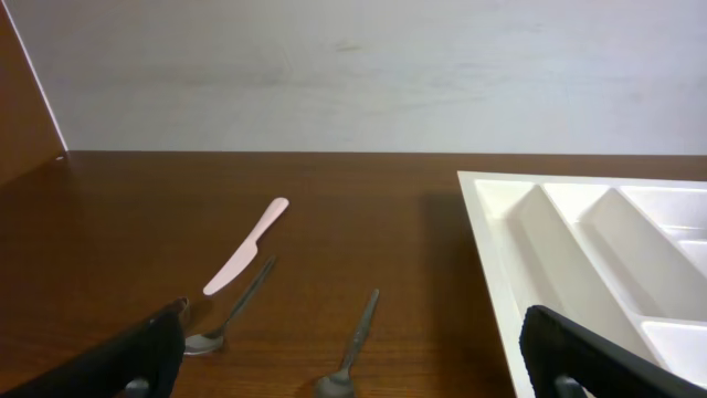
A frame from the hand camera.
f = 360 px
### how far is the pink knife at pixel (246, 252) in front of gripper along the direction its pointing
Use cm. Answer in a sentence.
For the fingertips to be even with the pink knife at pixel (246, 252), the arm must advance 24.6 cm.

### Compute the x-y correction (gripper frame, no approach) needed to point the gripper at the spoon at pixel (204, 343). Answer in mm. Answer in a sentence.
The alignment correction needed for the spoon at pixel (204, 343) in the tool frame is 117 mm left and 152 mm down.

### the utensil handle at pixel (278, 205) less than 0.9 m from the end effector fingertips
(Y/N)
Y.

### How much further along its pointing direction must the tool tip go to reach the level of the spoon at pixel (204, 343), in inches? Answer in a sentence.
Along where the gripper points, the separation between its tips and the spoon at pixel (204, 343) is 5.1 in.

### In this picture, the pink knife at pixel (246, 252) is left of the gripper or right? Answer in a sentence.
From the hand's current position, the pink knife at pixel (246, 252) is to the left.

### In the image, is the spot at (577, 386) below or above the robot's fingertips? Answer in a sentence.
In the image, the spot at (577, 386) is below the robot's fingertips.

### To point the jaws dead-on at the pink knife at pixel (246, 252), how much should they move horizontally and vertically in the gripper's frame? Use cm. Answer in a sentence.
The alignment correction needed for the pink knife at pixel (246, 252) in the gripper's own frame is 11.5 cm left and 14.6 cm down.

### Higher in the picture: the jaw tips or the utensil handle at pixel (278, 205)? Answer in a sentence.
In the picture, the utensil handle at pixel (278, 205) appears higher than the jaw tips.

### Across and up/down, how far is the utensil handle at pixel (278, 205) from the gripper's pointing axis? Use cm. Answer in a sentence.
Aligning the claw with the utensil handle at pixel (278, 205) in gripper coordinates takes 9.8 cm left and 13.6 cm down.

